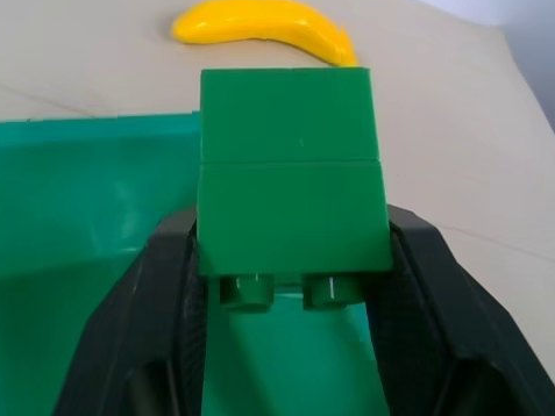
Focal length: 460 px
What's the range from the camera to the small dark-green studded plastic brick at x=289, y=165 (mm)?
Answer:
83
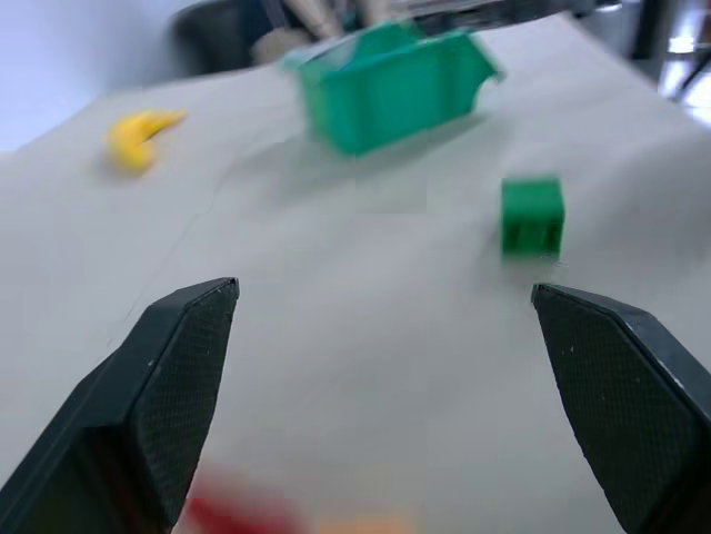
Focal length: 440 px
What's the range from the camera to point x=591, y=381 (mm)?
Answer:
78
